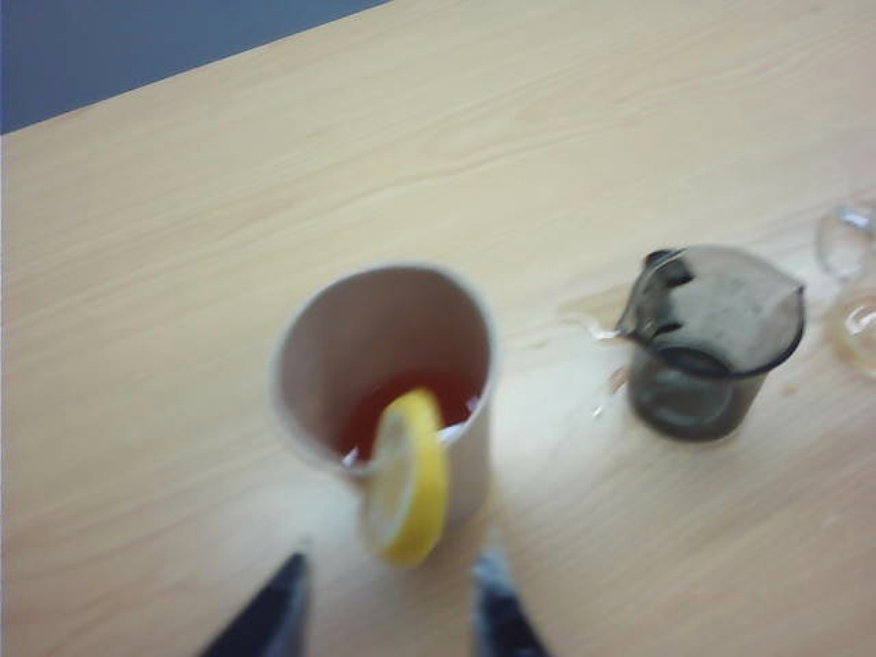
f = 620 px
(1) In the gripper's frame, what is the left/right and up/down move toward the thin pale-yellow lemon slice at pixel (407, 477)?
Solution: 0.1 inches to the left, 1.2 inches down
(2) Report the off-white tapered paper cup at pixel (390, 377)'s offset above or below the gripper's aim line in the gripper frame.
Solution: 2.4 inches down
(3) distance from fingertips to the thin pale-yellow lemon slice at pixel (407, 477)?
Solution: 2.5 inches
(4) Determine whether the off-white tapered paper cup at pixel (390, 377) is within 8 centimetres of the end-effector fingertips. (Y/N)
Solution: N
